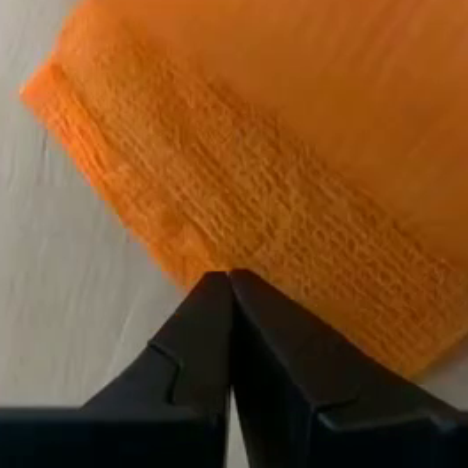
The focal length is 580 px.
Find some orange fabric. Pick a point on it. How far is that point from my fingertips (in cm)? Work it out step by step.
Where the fingertips would meet: pixel (233, 299), depth: about 11.0 cm
Orange fabric: pixel (233, 201), depth: about 11.5 cm
Ahead = object depth - fingertip depth = 11.5 - 11.0 = 0.5 cm
Right of the fingertips: about 0.0 cm
Down from the fingertips: about -1.9 cm
Total distance = sqrt(ahead^2 + right^2 + down^2) = sqrt(0.5^2 + 0.0^2 + (-1.9)^2) = 2.0 cm
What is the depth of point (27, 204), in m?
0.136
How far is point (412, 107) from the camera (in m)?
0.103
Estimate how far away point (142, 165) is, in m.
0.121
